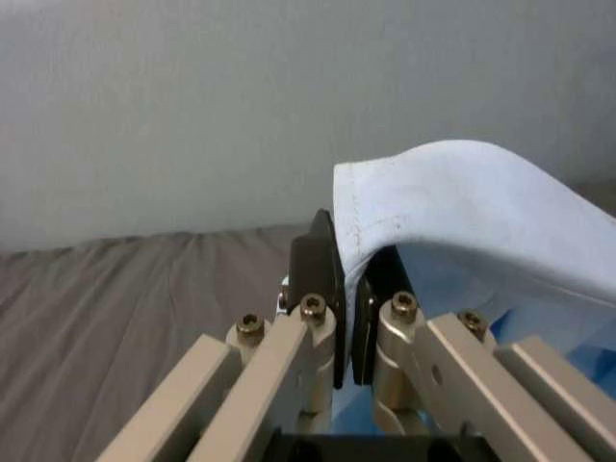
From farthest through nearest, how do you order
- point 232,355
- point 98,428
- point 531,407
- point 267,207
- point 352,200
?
point 267,207 > point 98,428 > point 352,200 > point 232,355 > point 531,407

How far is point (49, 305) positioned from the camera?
0.516 m

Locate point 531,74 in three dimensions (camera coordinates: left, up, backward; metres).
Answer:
(-0.319, 0.168, -0.437)

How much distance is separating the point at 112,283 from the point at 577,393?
0.609 m

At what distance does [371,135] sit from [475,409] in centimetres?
46.7

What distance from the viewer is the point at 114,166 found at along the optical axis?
56.7cm

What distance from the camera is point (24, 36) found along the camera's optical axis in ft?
1.536

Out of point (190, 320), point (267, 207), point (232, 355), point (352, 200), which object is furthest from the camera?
point (267, 207)

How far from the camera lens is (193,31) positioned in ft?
1.457

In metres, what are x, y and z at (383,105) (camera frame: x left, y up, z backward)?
(-0.118, 0.146, -0.476)

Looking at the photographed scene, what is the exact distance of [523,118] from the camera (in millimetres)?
469

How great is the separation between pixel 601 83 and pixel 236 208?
582 mm

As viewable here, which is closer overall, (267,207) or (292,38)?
(292,38)

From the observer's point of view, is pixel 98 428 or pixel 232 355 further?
pixel 98 428

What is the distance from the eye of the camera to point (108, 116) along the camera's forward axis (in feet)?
1.710

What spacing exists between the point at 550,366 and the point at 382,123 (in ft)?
1.490

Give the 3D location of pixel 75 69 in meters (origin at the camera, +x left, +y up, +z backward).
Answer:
(0.363, 0.193, -0.487)

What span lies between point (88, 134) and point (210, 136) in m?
0.221

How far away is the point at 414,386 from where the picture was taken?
87 mm

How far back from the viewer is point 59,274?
57.5cm

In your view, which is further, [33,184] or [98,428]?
[33,184]

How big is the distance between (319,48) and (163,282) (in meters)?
0.376

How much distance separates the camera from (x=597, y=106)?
45.4 cm
